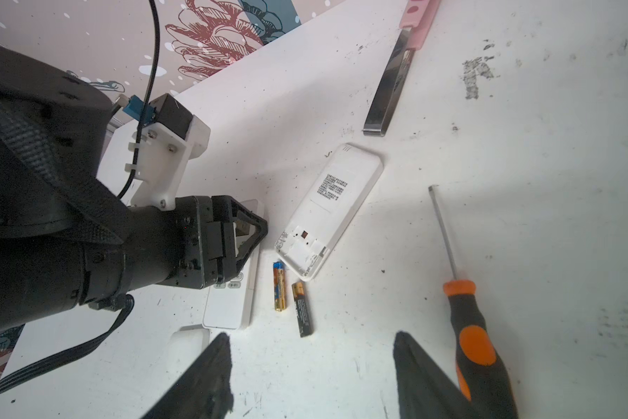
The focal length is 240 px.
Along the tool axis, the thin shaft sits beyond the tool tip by 12.2 centimeters.
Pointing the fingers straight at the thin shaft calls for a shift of 10.1 centimeters right and 1.1 centimeters up.
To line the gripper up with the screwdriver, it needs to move 9.3 centimeters right.
